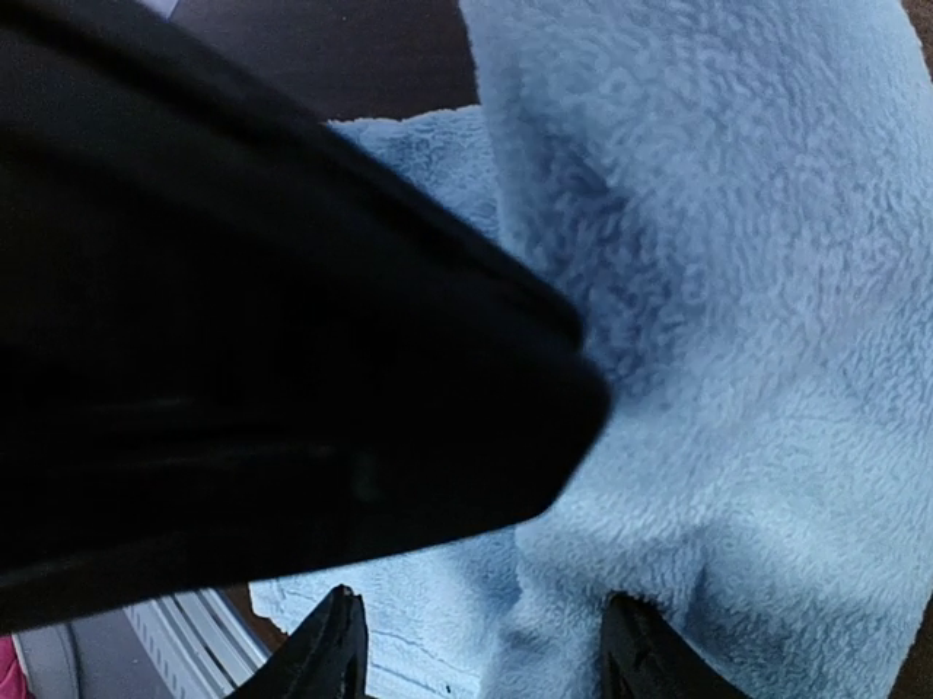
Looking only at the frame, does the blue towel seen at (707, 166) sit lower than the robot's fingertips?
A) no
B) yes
A)
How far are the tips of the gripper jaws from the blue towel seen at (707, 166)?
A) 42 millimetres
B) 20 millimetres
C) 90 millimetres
C)
